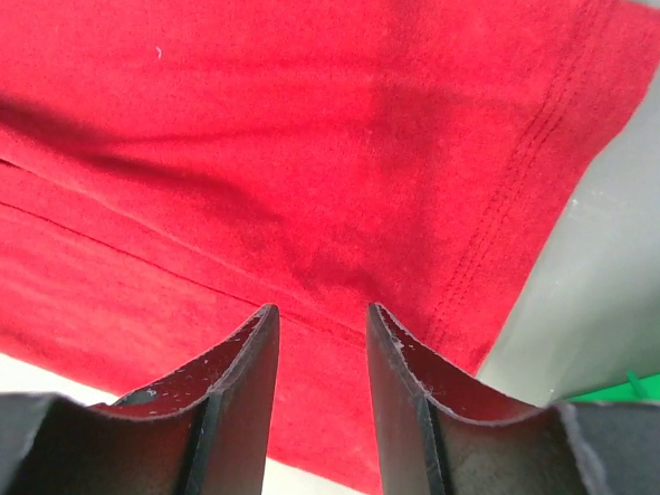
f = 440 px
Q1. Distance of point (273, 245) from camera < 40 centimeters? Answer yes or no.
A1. yes

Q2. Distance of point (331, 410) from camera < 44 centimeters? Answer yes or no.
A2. yes

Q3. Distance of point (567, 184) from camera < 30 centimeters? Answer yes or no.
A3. yes

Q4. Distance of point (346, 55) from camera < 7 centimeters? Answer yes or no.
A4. no

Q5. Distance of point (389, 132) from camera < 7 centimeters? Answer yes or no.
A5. no

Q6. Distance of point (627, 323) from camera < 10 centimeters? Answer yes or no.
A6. no

